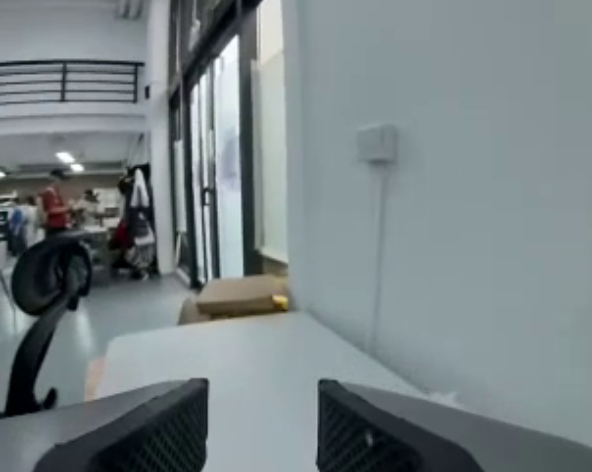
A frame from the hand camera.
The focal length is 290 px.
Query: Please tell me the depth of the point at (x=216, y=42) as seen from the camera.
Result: 2144 millimeters.
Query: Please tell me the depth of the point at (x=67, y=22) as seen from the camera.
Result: 3406 millimeters.
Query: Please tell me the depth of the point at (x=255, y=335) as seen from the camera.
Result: 762 millimeters.
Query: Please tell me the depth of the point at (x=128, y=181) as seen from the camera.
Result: 3526 millimeters.
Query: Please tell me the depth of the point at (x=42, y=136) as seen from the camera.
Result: 3688 millimeters.
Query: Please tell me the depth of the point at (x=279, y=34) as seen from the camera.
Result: 1520 millimeters.
